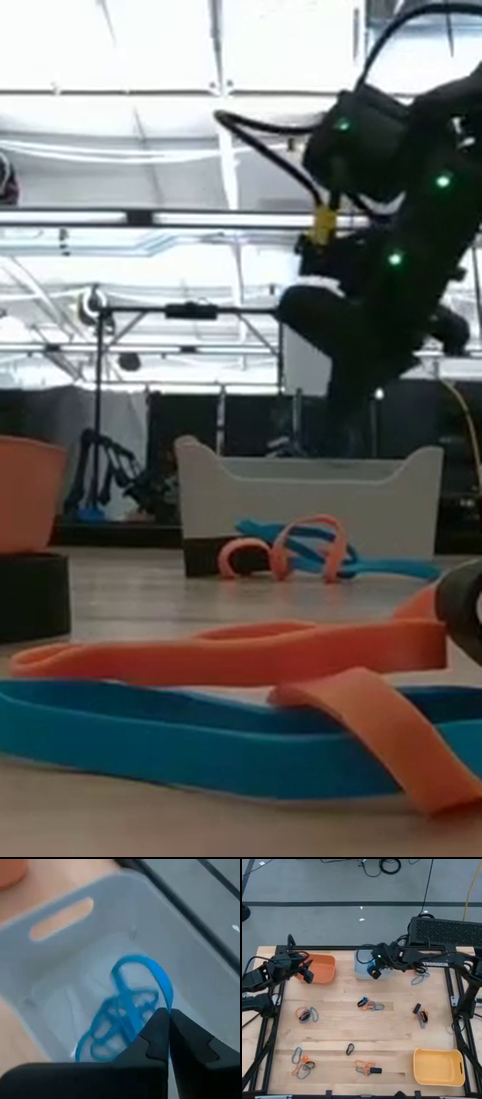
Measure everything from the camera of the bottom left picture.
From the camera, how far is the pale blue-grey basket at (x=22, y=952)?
18.3 centimeters
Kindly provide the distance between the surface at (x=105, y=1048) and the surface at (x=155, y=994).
7.3 centimeters
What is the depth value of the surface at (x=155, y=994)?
22.4 centimeters
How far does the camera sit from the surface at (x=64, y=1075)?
3.6 centimeters
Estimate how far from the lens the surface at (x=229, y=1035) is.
19.0 centimeters
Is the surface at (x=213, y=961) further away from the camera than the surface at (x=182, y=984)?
No
